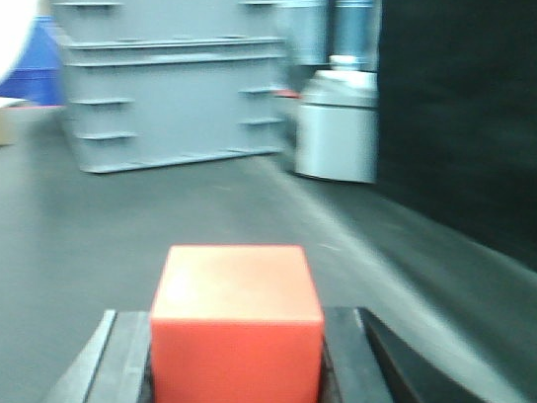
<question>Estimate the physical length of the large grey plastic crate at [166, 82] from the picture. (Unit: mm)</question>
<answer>Roughly 399 mm</answer>
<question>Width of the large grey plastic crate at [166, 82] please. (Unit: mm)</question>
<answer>Roughly 225 mm</answer>
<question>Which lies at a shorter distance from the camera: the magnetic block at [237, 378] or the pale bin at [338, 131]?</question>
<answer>The magnetic block</answer>
